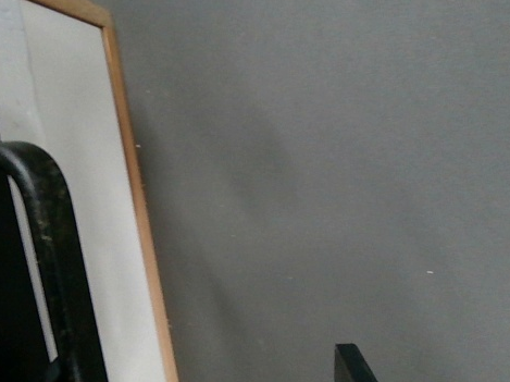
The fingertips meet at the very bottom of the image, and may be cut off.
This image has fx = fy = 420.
EE-frame delta to the black handle at (53, 243):
Left 0.039 meters, up 0.059 meters, back 0.047 meters
